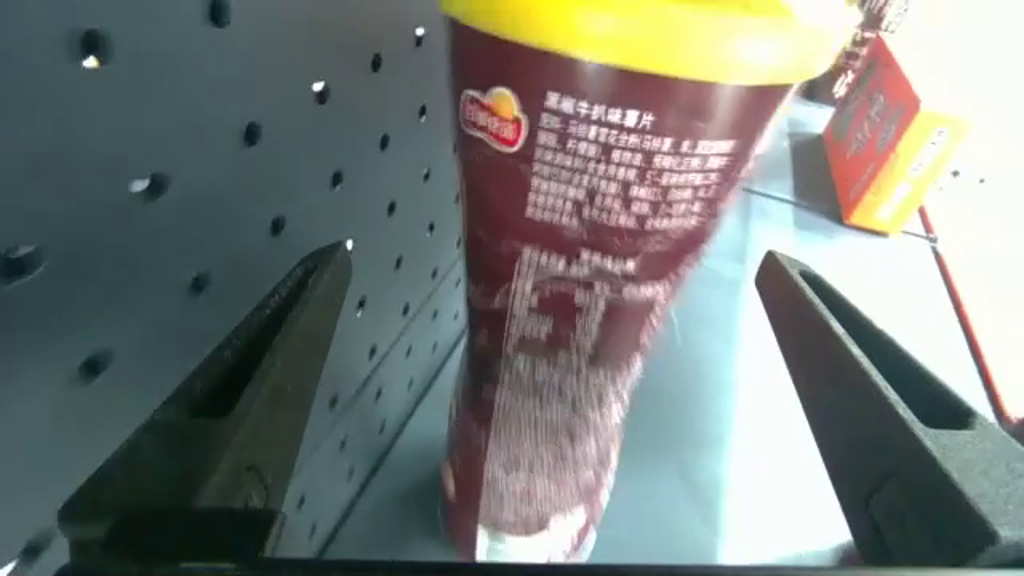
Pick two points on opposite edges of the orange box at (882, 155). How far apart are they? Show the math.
True size ≈ 13.8 cm
Opposite edges: (846, 221), (931, 66)
Size in pixels = √((931 - 846)² + (221 - 66)²) = 177 px
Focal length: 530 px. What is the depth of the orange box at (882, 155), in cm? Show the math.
Depth = focal length × true size / size in pixels = 530 × 13.8 / 177 = 41.3 cm
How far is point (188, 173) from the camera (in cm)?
9.7
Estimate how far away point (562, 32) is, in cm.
7.4
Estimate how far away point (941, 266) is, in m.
0.426
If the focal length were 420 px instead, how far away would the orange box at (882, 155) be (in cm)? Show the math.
Depth = focal length × true size / size in pixels = 420 × 13.8 / 177 = 32.7 cm
